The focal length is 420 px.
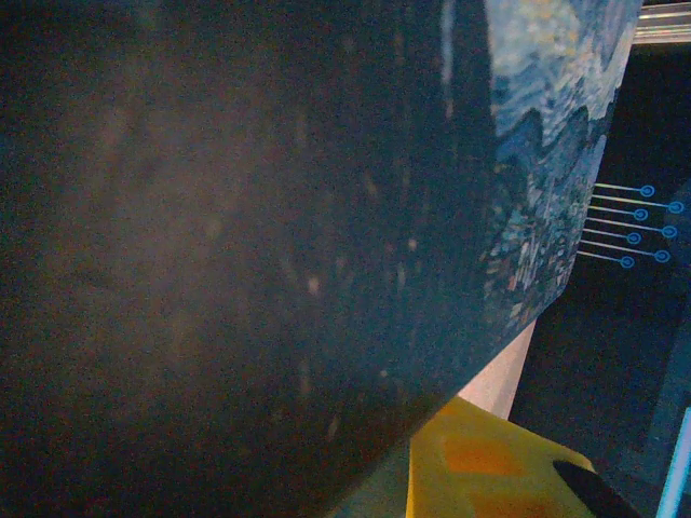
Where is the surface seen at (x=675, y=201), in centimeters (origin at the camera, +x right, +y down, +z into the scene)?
(47.6, -8.2, 59.9)

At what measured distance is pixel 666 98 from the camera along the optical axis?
0.626 metres

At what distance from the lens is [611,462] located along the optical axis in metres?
0.584

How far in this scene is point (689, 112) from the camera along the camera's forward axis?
60.8 cm

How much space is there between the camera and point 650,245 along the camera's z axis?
1.987 feet

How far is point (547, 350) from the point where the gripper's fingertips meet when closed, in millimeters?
650

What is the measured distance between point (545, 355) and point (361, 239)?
693mm

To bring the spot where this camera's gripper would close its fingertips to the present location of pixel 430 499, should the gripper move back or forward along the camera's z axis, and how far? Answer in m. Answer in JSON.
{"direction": "back", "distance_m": 0.037}

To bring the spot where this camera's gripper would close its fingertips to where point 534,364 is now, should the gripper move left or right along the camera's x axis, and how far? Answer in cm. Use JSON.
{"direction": "right", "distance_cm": 29.7}

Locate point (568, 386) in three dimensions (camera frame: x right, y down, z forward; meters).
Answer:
(0.336, 0.194, 0.628)

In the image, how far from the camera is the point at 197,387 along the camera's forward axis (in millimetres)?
41

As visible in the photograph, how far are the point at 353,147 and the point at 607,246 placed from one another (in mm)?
709

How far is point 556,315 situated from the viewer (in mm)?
654

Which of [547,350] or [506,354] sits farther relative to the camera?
[547,350]

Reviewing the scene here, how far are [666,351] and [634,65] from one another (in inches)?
17.38

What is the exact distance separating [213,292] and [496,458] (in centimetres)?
4.9

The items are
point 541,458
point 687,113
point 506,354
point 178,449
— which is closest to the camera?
point 178,449

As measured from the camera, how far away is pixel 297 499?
0.171ft

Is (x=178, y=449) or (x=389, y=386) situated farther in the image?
(x=389, y=386)

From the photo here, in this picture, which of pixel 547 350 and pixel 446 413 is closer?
pixel 446 413

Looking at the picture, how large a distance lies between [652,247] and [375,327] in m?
0.703

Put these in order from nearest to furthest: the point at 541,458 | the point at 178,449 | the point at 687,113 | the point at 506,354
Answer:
the point at 178,449 < the point at 541,458 < the point at 506,354 < the point at 687,113

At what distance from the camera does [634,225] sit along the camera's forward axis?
620mm

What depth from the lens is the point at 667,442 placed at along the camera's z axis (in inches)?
21.93

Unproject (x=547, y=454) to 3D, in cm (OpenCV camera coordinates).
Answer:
(3.0, 2.9, 6.2)

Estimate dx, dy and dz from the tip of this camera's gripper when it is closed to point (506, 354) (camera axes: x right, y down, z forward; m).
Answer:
(0.185, 0.076, 0.389)

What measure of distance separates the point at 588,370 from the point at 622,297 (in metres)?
0.119
